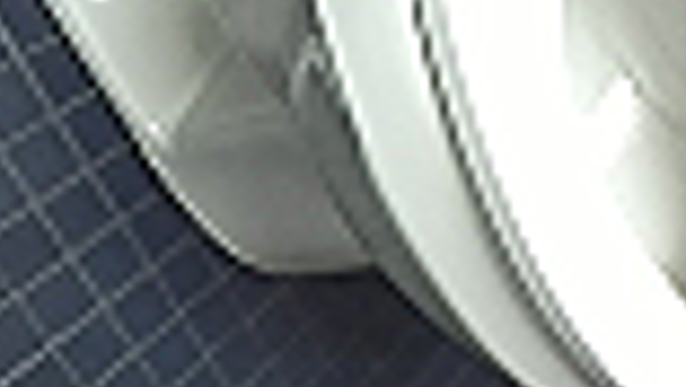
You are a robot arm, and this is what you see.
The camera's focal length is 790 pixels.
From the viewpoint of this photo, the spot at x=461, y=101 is 34.4cm away.
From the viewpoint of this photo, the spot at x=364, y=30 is 34.1cm away.
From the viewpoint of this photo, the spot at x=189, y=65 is 69.1cm away.
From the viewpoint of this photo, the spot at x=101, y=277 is 67.2cm away.
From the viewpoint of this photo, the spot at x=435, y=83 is 34.7cm away.
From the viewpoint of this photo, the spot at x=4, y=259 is 62.7cm away.
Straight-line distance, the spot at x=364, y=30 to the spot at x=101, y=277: 41.6cm.
